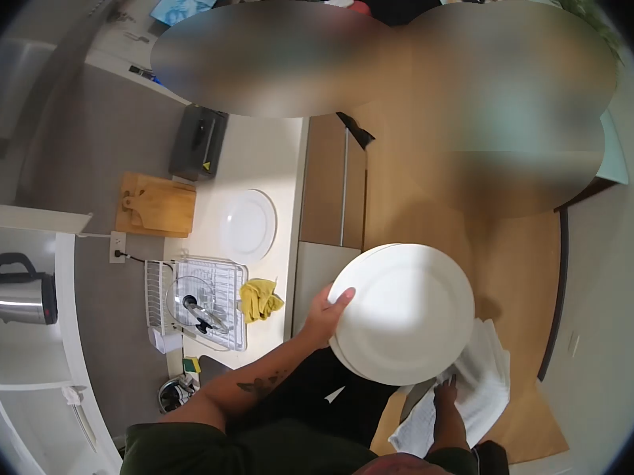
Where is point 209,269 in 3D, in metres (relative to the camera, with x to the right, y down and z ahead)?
(-0.410, 0.121, 0.865)

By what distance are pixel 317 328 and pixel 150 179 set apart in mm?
837

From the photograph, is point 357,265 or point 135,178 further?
point 135,178

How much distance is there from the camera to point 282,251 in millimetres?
722

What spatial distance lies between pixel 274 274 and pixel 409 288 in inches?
17.65

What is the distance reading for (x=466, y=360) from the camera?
0.560m

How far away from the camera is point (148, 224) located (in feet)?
2.557

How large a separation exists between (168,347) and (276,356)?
66.0cm

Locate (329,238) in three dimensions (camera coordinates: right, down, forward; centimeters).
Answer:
(5.1, 0.4, 101.8)

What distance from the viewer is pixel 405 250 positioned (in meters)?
0.391

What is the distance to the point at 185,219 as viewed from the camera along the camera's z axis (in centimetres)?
89.6

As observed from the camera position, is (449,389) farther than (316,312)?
Yes

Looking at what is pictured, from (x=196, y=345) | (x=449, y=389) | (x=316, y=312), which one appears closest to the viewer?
(x=316, y=312)

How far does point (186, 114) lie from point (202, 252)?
1.907ft

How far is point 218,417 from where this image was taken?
0.243 metres

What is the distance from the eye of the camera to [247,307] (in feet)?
2.319

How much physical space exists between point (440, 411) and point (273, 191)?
813mm

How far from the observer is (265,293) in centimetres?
71.7

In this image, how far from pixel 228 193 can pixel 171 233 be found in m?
0.303

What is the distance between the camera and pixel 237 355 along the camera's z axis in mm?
785

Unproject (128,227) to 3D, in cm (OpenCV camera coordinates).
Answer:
(-71.4, -4.5, 72.5)

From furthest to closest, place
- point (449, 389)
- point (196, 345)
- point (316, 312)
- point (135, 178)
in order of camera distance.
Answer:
point (196, 345) → point (135, 178) → point (449, 389) → point (316, 312)
